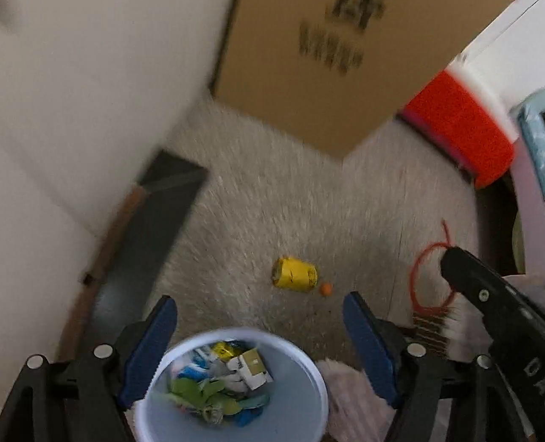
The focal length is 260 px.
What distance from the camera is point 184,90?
51.4cm

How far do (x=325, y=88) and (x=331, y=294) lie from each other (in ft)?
1.648

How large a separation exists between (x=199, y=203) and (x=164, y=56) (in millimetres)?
342

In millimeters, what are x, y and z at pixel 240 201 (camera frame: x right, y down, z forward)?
(-78, -48, 624)

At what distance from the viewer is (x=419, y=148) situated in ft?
3.177

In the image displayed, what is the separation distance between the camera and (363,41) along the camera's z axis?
41.4 cm

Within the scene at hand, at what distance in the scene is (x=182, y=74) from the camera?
450 mm

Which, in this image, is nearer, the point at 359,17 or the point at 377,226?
the point at 359,17

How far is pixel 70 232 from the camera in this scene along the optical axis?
30.4cm

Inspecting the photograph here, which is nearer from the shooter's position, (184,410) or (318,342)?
(184,410)

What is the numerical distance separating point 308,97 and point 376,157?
0.376 metres

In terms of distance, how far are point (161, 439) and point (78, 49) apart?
0.468 m

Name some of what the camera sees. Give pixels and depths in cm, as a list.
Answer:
- small orange ball (326,290): 61.4 cm
- crushed yellow can (296,273): 56.2 cm
- dark panel (160,218): 54.8 cm

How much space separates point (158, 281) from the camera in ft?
1.662

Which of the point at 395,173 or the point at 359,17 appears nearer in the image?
the point at 359,17

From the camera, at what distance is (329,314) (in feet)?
1.985

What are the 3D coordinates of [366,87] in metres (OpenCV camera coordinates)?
(0.220, -0.306, 0.517)

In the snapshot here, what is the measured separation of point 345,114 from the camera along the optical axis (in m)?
0.606
